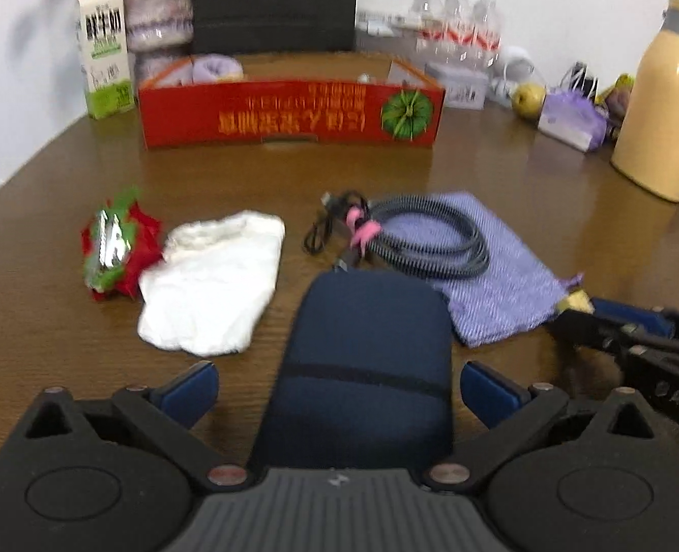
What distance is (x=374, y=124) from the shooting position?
38.5 centimetres

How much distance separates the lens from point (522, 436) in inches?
2.78

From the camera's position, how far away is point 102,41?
416 mm

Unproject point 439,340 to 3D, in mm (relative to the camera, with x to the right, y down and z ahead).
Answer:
(45, 29, 167)

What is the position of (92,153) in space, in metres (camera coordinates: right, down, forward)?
(-0.296, -0.145, 0.368)

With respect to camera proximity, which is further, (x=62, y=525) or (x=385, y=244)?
(x=385, y=244)

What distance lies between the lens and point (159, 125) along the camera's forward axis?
1.151 feet

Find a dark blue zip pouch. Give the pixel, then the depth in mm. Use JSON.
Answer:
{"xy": [367, 354], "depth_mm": 148}

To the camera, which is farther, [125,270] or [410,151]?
[410,151]

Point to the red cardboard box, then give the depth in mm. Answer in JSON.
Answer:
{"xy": [291, 118], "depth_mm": 370}

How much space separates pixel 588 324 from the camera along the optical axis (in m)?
0.167

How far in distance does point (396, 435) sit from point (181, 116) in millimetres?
368

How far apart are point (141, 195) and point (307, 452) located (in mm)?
272

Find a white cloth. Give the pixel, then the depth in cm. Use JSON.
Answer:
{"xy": [215, 283], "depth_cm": 20.0}

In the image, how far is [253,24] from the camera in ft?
1.607

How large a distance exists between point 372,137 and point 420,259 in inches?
8.80

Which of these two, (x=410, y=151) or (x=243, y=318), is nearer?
(x=243, y=318)

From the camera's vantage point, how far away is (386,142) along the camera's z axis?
1.316ft

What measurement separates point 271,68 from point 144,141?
0.244m

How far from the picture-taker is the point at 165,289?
7.62 inches

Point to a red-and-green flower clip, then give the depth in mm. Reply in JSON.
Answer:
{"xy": [116, 250], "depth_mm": 186}
